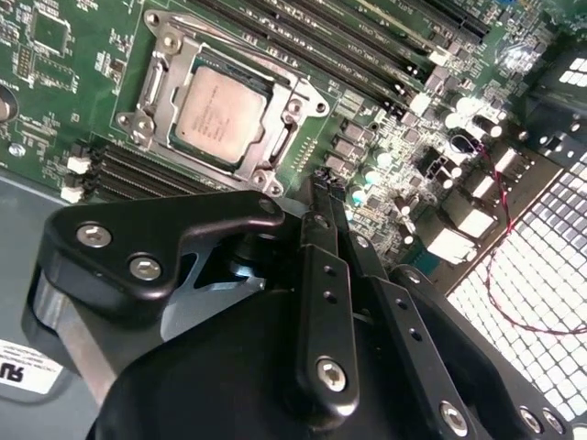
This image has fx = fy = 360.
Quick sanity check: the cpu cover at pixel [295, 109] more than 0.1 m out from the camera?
Yes.
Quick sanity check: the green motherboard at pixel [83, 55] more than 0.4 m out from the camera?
No.
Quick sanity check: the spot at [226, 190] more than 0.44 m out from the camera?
No.
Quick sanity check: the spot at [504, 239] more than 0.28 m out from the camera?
No.
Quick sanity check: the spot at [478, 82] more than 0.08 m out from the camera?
Yes.
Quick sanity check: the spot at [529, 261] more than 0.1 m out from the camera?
Yes.
